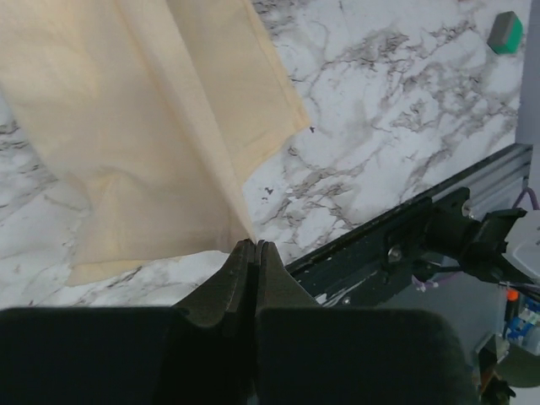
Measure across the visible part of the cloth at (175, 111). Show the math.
Actual span ~ 21.6 cm
Opposite edges: (32, 144), (291, 86)
Span in the image = sqrt((291 - 32)**2 + (144 - 86)**2) = 265 px
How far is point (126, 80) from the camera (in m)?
0.202
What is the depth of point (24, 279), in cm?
23.9
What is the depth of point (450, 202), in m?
0.517
